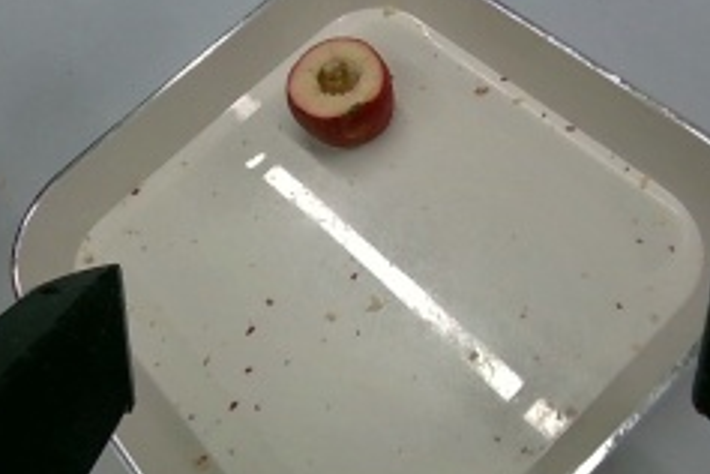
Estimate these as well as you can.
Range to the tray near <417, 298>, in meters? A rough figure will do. 0.17
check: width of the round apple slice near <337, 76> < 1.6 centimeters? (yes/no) No
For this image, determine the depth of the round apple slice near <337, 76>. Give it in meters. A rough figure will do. 0.18
